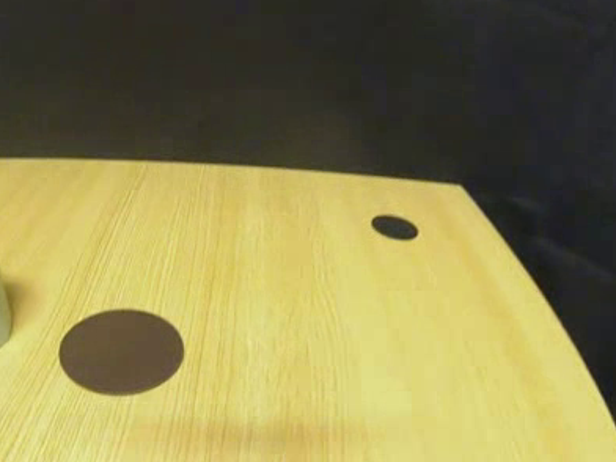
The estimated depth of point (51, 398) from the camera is 26.1cm.
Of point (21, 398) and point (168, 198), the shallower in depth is point (21, 398).
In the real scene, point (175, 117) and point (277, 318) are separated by 34.6cm, point to point.
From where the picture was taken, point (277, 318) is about 37.5cm away.
